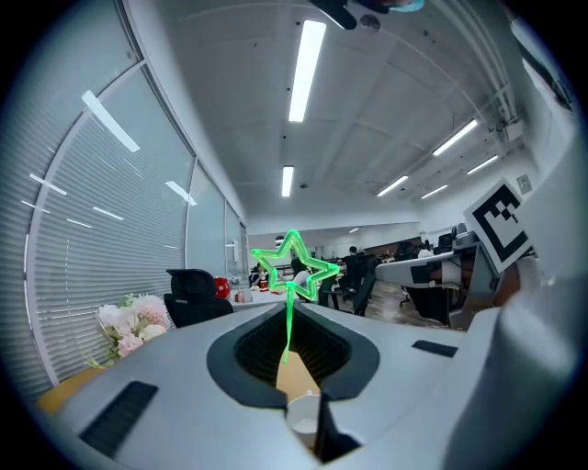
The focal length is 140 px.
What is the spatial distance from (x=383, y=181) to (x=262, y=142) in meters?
4.72

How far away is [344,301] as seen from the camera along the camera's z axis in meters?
3.17

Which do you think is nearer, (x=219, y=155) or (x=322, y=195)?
(x=219, y=155)

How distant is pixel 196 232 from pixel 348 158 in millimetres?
4064

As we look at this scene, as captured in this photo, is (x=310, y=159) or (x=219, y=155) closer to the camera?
(x=219, y=155)

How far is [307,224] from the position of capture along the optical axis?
4862 millimetres

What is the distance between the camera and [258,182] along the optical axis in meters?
3.76

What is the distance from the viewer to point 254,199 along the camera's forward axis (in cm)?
461.0

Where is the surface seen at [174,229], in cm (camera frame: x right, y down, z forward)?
(-98.4, -5.2, 95.2)

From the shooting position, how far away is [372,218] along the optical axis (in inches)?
206.90

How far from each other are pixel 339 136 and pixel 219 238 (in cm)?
334.1

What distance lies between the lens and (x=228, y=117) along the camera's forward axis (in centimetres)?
187.1

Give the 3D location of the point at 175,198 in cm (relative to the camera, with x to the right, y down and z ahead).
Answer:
(-101.0, -32.3, 96.7)

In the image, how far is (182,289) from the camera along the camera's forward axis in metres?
0.61

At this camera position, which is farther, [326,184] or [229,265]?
[326,184]

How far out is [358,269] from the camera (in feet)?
9.75

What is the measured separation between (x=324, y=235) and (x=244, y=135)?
14.595ft

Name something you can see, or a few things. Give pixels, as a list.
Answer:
- thin green star-topped plastic stick (292,265)
